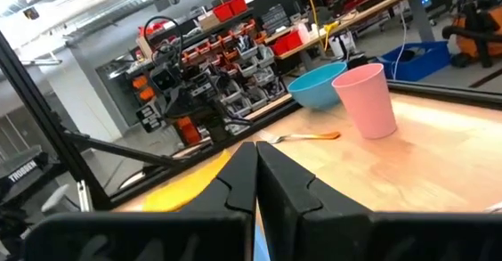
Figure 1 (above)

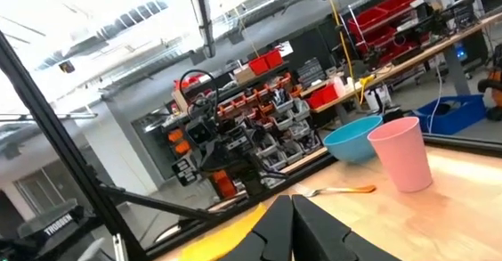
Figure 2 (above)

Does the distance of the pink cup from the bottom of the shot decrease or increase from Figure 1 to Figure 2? decrease
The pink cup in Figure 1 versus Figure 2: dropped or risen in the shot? risen
